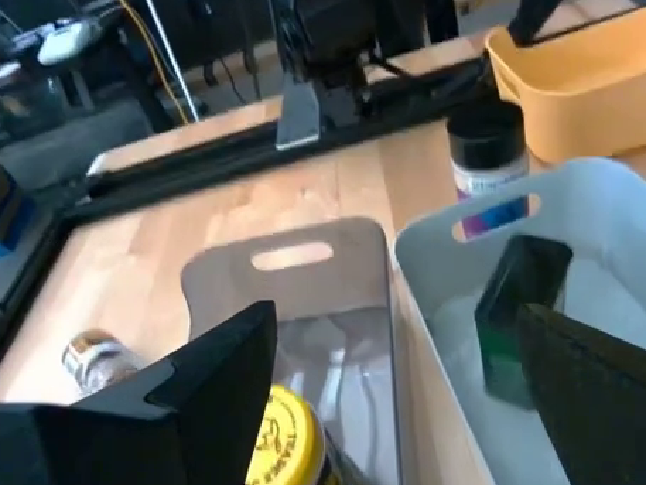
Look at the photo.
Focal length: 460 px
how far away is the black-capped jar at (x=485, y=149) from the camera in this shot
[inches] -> 10.3 inches.
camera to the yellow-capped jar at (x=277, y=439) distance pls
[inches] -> 6.6 inches.
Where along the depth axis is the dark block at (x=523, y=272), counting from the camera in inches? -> 8.5 inches.
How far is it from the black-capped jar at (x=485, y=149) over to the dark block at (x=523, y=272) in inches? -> 3.2 inches.
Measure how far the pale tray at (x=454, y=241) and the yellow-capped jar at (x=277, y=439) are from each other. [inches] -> 6.6 inches.
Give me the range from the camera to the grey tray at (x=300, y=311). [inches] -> 13.9 inches.
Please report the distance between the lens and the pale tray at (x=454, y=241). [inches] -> 11.2 inches.
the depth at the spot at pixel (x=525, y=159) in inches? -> 10.7 inches.
